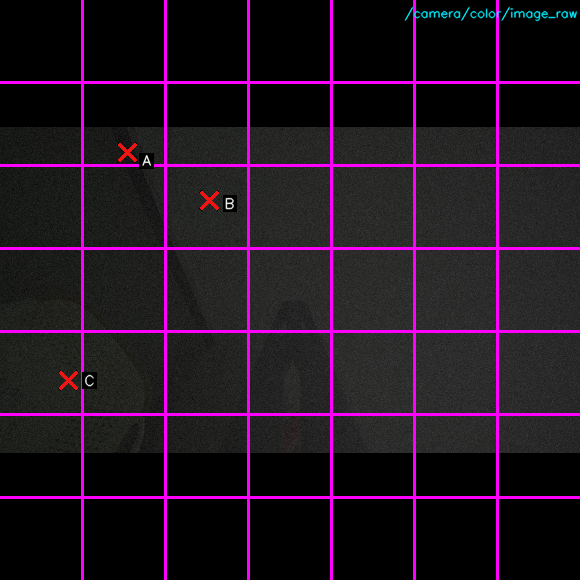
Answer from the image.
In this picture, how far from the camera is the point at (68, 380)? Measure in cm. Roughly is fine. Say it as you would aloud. thirty-six centimetres
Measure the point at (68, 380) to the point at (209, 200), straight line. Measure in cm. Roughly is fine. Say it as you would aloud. forty-seven centimetres
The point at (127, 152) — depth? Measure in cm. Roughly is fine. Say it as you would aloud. forty-eight centimetres
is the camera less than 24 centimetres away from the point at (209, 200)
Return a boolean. false
